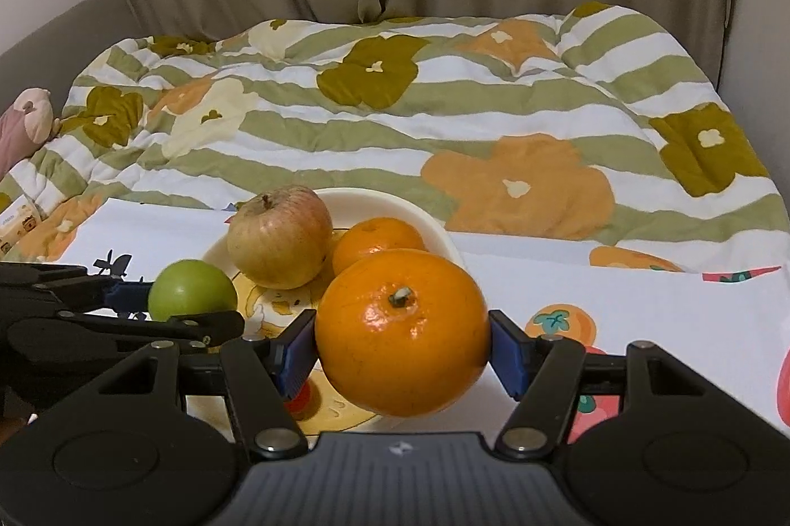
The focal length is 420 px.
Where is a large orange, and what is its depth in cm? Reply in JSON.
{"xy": [403, 322], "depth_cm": 11.0}
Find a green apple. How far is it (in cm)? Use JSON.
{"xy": [187, 287], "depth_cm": 21.0}
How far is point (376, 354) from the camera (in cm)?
10.8
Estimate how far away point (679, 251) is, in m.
0.445
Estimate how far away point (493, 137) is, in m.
0.672
